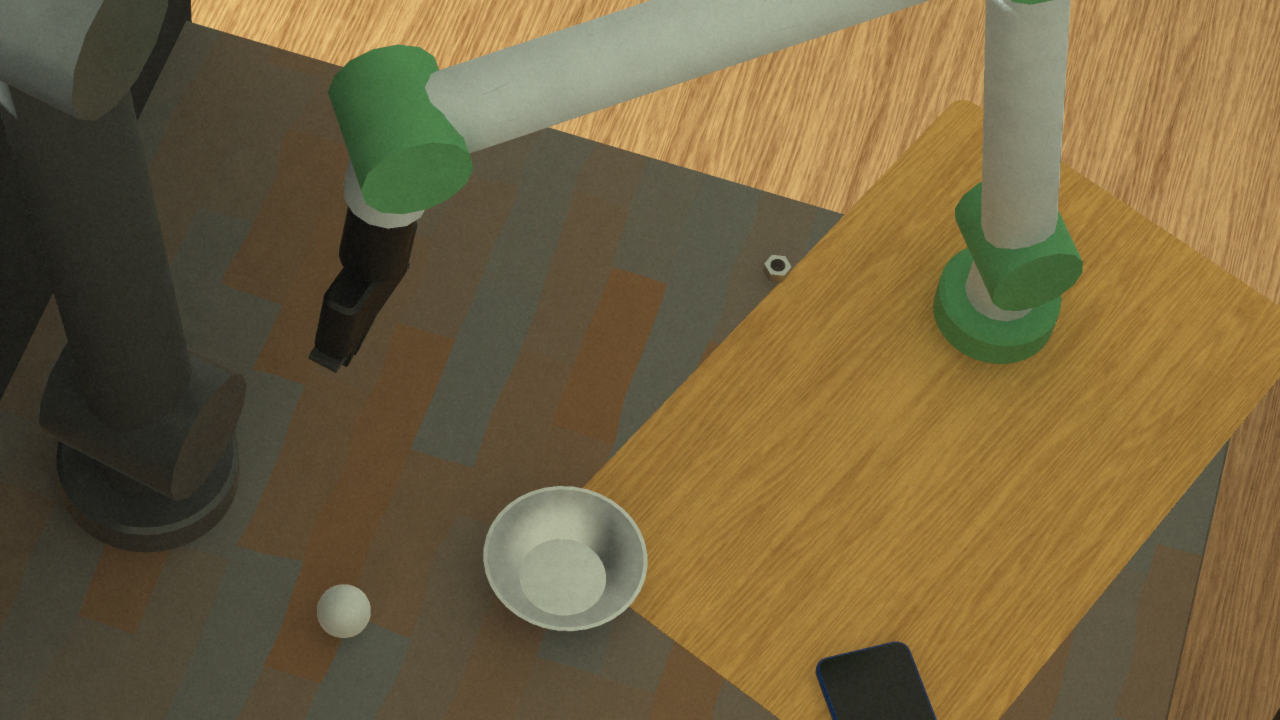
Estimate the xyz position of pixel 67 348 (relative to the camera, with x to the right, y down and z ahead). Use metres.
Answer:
(-0.413, -0.008, 2.239)

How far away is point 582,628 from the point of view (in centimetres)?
229.1

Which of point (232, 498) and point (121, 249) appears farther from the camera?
point (232, 498)

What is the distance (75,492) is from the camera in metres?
2.314

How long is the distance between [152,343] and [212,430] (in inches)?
6.33

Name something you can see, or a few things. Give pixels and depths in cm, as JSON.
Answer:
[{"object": "nut", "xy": [777, 262], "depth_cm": 251.9}]

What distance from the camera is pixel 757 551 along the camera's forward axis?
237.9 cm

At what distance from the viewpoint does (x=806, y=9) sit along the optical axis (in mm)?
2032

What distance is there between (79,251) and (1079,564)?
84.5 centimetres

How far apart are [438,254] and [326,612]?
1.163 ft

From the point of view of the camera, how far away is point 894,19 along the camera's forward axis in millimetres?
3626

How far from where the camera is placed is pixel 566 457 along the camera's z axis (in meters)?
2.409

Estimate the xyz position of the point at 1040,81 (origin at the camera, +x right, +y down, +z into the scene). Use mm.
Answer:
(282, -196, 2186)

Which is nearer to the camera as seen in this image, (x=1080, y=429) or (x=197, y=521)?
(x=197, y=521)

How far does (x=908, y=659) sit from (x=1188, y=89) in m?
1.455

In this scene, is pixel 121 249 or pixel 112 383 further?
pixel 112 383

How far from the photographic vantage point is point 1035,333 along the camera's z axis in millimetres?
2469

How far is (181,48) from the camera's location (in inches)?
101.86
